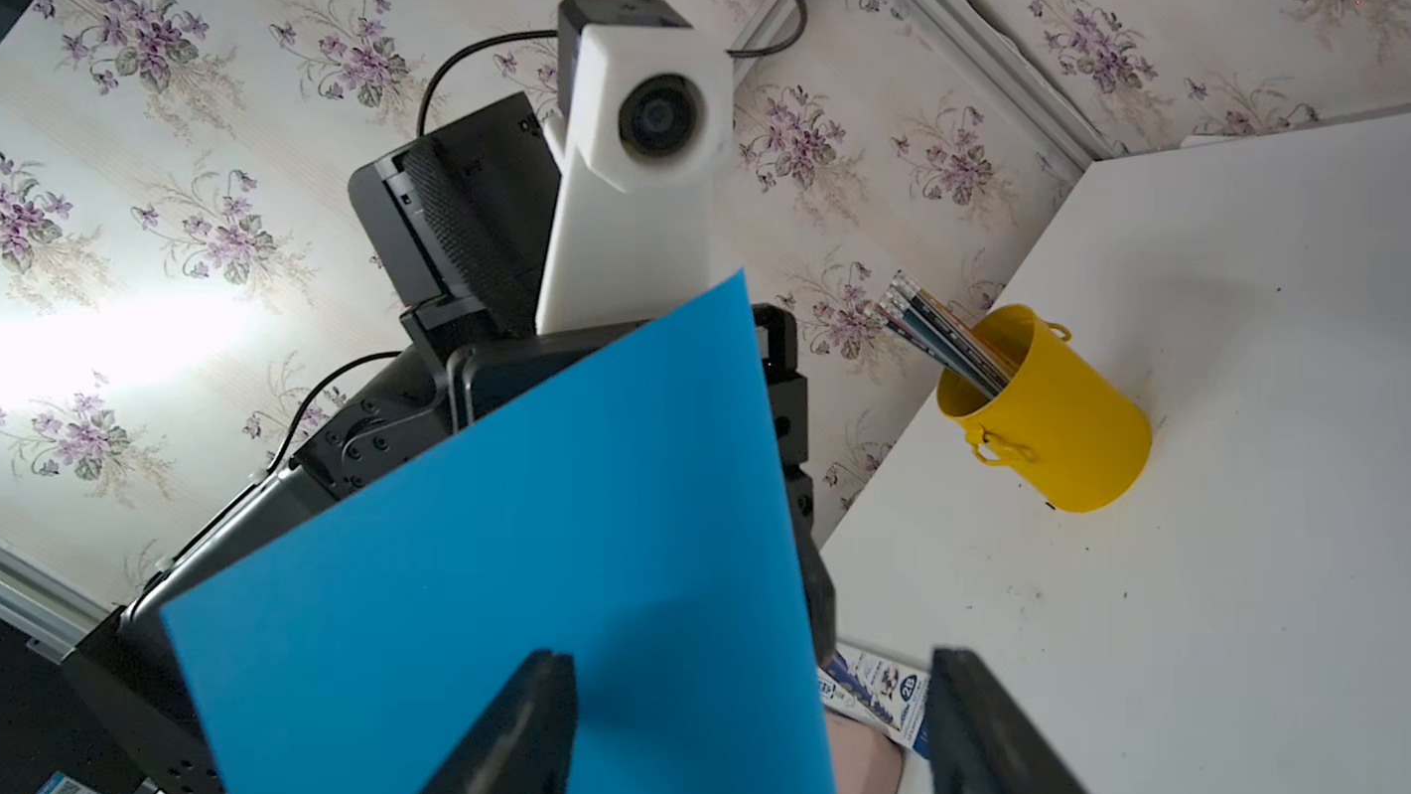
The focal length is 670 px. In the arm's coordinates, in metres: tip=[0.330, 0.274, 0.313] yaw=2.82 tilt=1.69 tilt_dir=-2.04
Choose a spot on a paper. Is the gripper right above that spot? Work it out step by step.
Paper: at (350, 673)
Spot straight below the gripper: (741, 684)
Error right in the picture ≈ -0.039 m
Error up in the picture ≈ 0.003 m
Picture right, in the arm's axes = (cos(yaw), sin(yaw)) = (cos(2.82), sin(2.82)) = (-0.949, 0.316)
Picture up, in the arm's axes = (-sin(yaw), cos(yaw)) = (-0.316, -0.949)
Move = error right × picture right + error up × picture up = -0.039 × (-0.949, 0.316) + 0.003 × (-0.316, -0.949) = (0.036, -0.015) m
New position = tip + move = (0.330, 0.274) + (0.036, -0.015) = (0.366, 0.259) m
Distance to move = √(0.036² + (-0.015)²) = 0.039 m
Lined up (within 0.02 m)? 0.039 ≥ 0.02, so no
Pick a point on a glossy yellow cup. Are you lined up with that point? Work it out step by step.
Glossy yellow cup: at (1064, 428)
Spot straight below the gripper: (741, 684)
Error right in the picture ≈ 0.044 m
Error up in the picture ≈ 0.334 m
Picture right, in the arm's axes = (cos(yaw), sin(yaw)) = (cos(2.82), sin(2.82)) = (-0.949, 0.316)
Picture up, in the arm's axes = (-sin(yaw), cos(yaw)) = (-0.316, -0.949)
Move = error right × picture right + error up × picture up = 0.044 × (-0.949, 0.316) + 0.334 × (-0.316, -0.949) = (-0.147, -0.303) m
New position = tip + move = (0.330, 0.274) + (-0.147, -0.303) = (0.183, -0.029) m
Distance to move = √((-0.147)² + (-0.303)²) = 0.337 m
Lined up (within 0.02 m)? 0.337 ≥ 0.02, so no
